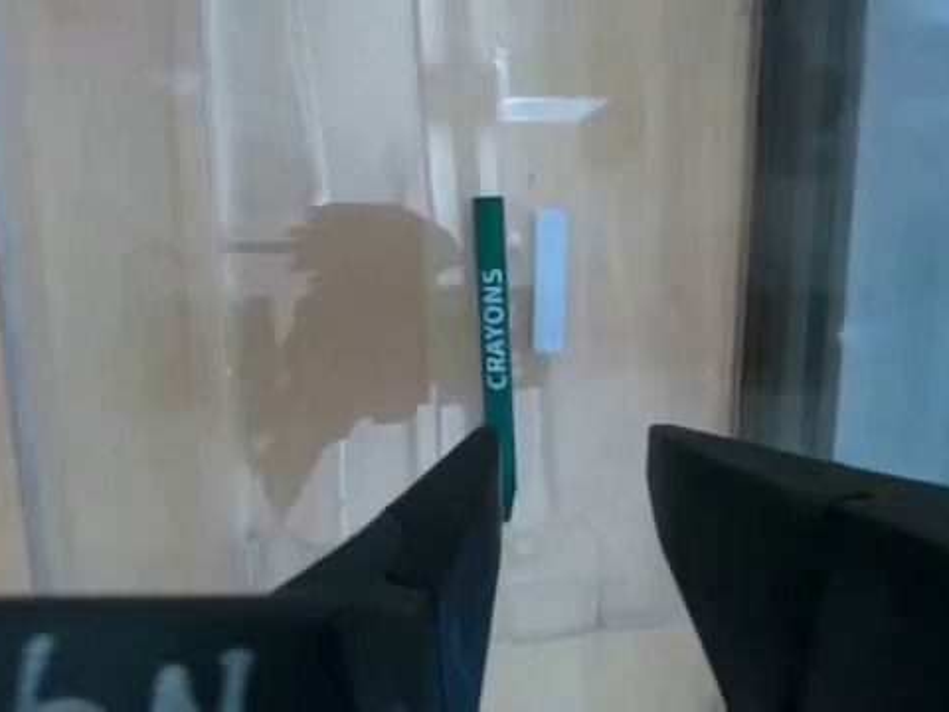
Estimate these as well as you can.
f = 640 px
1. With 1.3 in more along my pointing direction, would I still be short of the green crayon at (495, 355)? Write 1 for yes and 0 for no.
1
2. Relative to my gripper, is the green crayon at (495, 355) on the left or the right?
left
